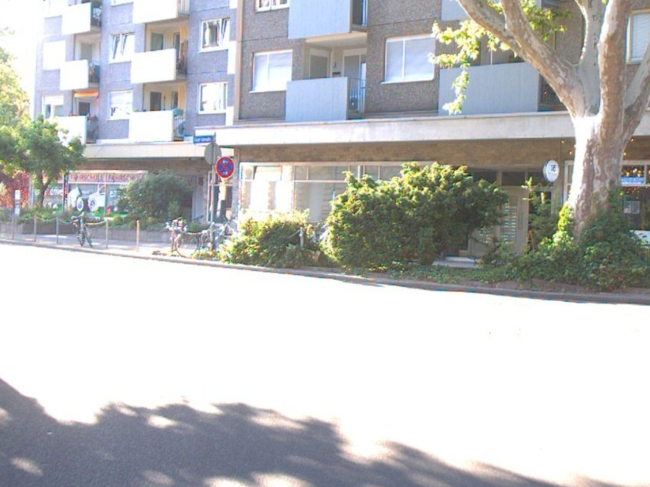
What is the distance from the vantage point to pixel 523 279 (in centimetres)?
2390

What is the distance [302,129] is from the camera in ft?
129

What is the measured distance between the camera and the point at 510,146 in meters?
34.7

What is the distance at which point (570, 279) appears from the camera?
76.0ft

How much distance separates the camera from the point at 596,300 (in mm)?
21811

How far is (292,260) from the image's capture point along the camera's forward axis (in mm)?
29774

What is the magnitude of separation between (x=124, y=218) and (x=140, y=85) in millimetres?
10850

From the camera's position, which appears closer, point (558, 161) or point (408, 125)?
point (558, 161)

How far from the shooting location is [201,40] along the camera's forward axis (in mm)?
54995

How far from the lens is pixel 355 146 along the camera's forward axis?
39453 mm

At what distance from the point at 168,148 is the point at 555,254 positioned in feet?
109

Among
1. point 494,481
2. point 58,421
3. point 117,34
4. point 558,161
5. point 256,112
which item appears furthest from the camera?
point 117,34

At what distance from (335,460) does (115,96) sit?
54709 millimetres

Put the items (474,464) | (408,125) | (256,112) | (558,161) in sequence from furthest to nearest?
(256,112)
(408,125)
(558,161)
(474,464)

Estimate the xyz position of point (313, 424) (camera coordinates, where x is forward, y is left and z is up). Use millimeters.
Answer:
(8610, 81, -1248)

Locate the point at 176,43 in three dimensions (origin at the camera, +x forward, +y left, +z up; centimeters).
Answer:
(5901, 741, 953)

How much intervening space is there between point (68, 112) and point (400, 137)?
32.0 metres

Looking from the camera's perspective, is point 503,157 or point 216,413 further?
point 503,157

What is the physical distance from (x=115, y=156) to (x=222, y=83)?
7133 mm

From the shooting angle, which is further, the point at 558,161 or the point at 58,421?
the point at 558,161

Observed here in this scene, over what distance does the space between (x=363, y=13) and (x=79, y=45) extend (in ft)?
87.3

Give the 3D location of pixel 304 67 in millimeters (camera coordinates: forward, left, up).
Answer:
(41538, 734, 5893)

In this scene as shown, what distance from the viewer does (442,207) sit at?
86.6ft
